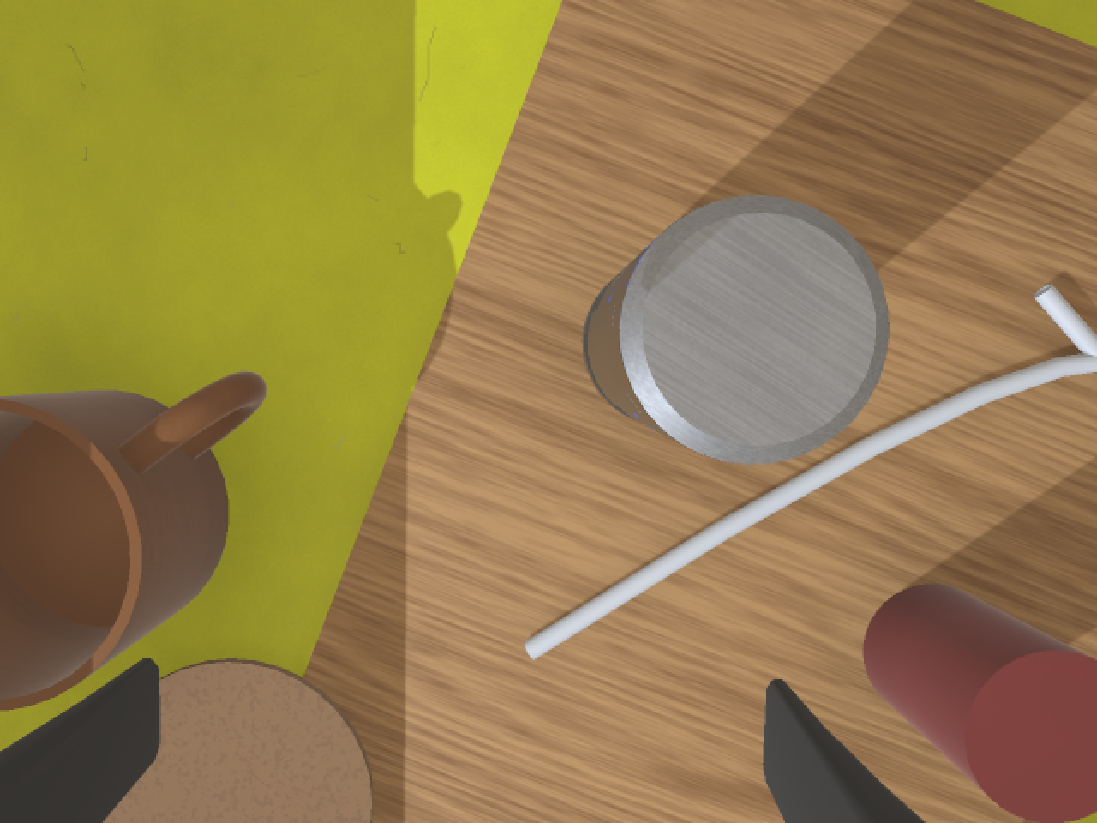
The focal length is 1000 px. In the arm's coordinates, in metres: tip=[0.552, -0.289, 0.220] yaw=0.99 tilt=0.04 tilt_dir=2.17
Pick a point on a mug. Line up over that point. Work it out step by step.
Mug: at (31, 535)
Going straight down, the gripper lands at: (496, 511)
Error right in the image ≈ -0.153 m
Error up in the image ≈ -0.012 m
Image right, in the arm's axes = (cos(yaw), sin(yaw)) = (cos(0.99), sin(0.99)) = (0.549, 0.836)
Image up, in the arm's axes = (-sin(yaw), cos(yaw)) = (-0.836, 0.549)
Move = error right * image right + error up * image up = -0.153 * (0.549, 0.836) + (-0.012) * (-0.836, 0.549) = (-0.074, -0.134) m
Target = tip + move = (0.552, -0.289) + (-0.074, -0.134) = (0.478, -0.423) m
Distance to move = sqrt((-0.074)^2 + (-0.134)^2) = 0.153 m
Lined up before the move (within 0.02 m)? 0.153 >= 0.02, so no
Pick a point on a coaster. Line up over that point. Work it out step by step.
Coaster: at (249, 751)
Going straight down, the gripper lands at: (496, 511)
Error right in the image ≈ -0.080 m
Error up in the image ≈ -0.082 m
Image right, in the arm's axes = (cos(yaw), sin(yaw)) = (cos(0.99), sin(0.99)) = (0.549, 0.836)
Image up, in the arm's axes = (-sin(yaw), cos(yaw)) = (-0.836, 0.549)
Move = error right * image right + error up * image up = -0.080 * (0.549, 0.836) + (-0.082) * (-0.836, 0.549) = (0.025, -0.112) m
Target = tip + move = (0.552, -0.289) + (0.025, -0.112) = (0.577, -0.401) m
Distance to move = sqrt(0.025^2 + (-0.112)^2) = 0.115 m
Lined up before the move (within 0.02 m)? 0.115 >= 0.02, so no
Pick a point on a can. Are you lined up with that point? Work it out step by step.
Can: at (743, 331)
Going straight down, the gripper lands at: (496, 511)
Error right in the image ≈ 0.051 m
Error up in the image ≈ 0.056 m
Image right, in the arm's axes = (cos(yaw), sin(yaw)) = (cos(0.99), sin(0.99)) = (0.549, 0.836)
Image up, in the arm's axes = (-sin(yaw), cos(yaw)) = (-0.836, 0.549)
Move = error right * image right + error up * image up = 0.051 * (0.549, 0.836) + 0.056 * (-0.836, 0.549) = (-0.019, 0.073) m
Target = tip + move = (0.552, -0.289) + (-0.019, 0.073) = (0.533, -0.216) m
Distance to move = sqrt((-0.019)^2 + 0.073^2) = 0.075 m
Lined up (within 0.02 m)? 0.075 >= 0.02, so no
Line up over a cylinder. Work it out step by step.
Cylinder: at (1005, 702)
Going straight down, the gripper lands at: (496, 511)
Error right in the image ≈ 0.132 m
Error up in the image ≈ -0.034 m
Image right, in the arm's axes = (cos(yaw), sin(yaw)) = (cos(0.99), sin(0.99)) = (0.549, 0.836)
Image up, in the arm's axes = (-sin(yaw), cos(yaw)) = (-0.836, 0.549)
Move = error right * image right + error up * image up = 0.132 * (0.549, 0.836) + (-0.034) * (-0.836, 0.549) = (0.101, 0.092) m
Target = tip + move = (0.552, -0.289) + (0.101, 0.092) = (0.653, -0.197) m
Distance to move = sqrt(0.101^2 + 0.092^2) = 0.137 m
Lined up before the move (within 0.02 m)? 0.137 >= 0.02, so no
